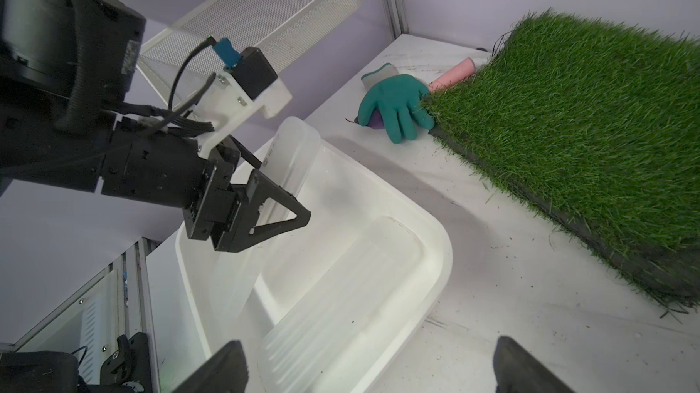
Compared with the white storage box at (441, 235), the frosted pencil case at (294, 155) sits to the left in the photo.
In terms of distance from the viewer, the teal glove is, compared with the frosted pencil case at (294, 155), farther.
Looking at the gripper, you'd find the teal glove off to the right in this shot.
the depth move for the white storage box at (441, 235) to reach the teal glove, relative to the camera, is farther
Gripper direction (vertical, image) to get away from the frosted pencil case at (294, 155): down.
The vertical direction in the picture that takes the white storage box at (441, 235) to the teal glove is up.
